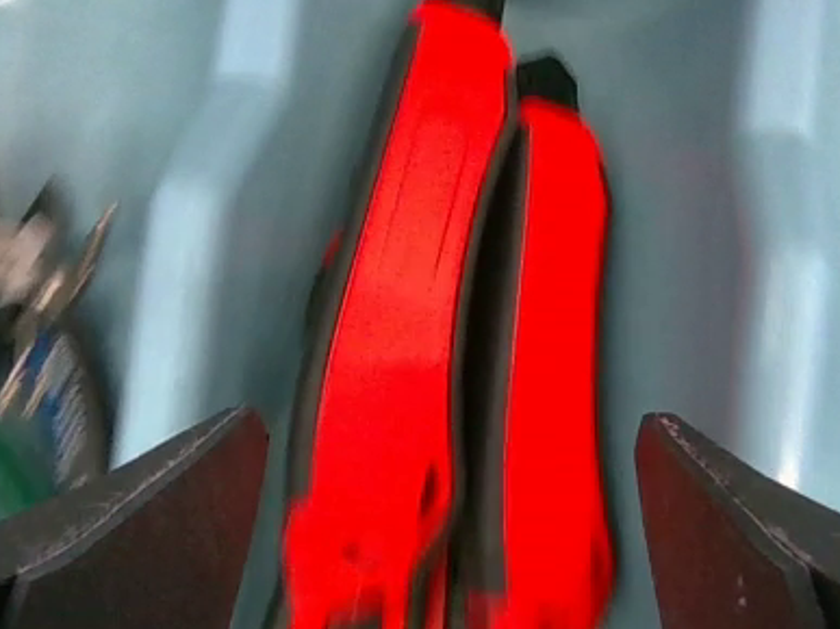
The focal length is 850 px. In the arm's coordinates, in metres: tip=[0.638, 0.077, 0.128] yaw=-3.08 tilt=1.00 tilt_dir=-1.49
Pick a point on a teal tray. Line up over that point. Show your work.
Teal tray: at (780, 18)
Going straight down, the gripper lands at: (455, 431)
Offset right in the picture ≈ 0.070 m
Offset up in the picture ≈ 0.090 m
Picture right, in the arm's axes = (cos(yaw), sin(yaw)) = (cos(-3.08), sin(-3.08)) = (-0.998, -0.062)
Picture up, in the arm's axes = (-sin(yaw), cos(yaw)) = (0.062, -0.998)
Move = offset right × picture right + offset up × picture up = 0.070 × (-0.998, -0.062) + 0.090 × (0.062, -0.998) = (-0.064, -0.094) m
New position = tip + move = (0.638, 0.077) + (-0.064, -0.094) = (0.574, -0.017) m
Length of the move = √((-0.064)² + (-0.094)²) = 0.114 m
Lined up before moving (within 0.02 m)? 0.114 ≥ 0.02, so no
